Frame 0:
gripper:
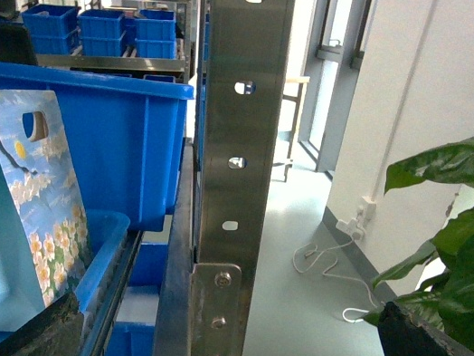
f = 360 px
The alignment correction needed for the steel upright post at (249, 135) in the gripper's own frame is 0.022 metres to the right and 0.002 metres up.
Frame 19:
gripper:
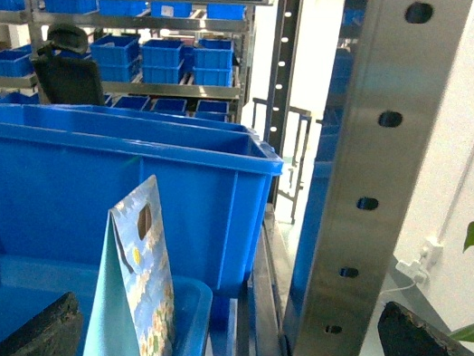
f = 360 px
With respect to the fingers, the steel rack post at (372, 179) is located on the right.
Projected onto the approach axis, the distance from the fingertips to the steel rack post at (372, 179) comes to 0.120 metres.
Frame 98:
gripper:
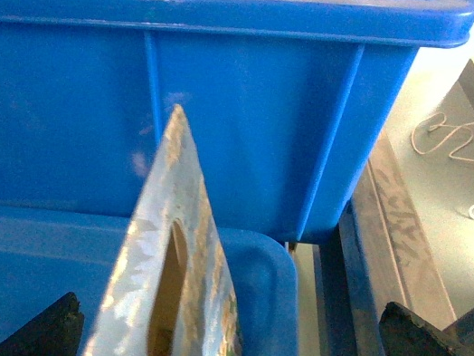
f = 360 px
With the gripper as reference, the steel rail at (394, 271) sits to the right.
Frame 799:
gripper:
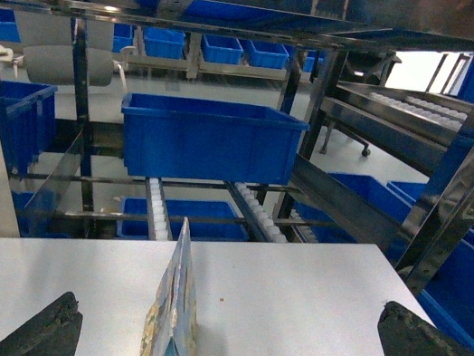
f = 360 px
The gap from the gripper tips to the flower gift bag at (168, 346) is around 0.150 metres.
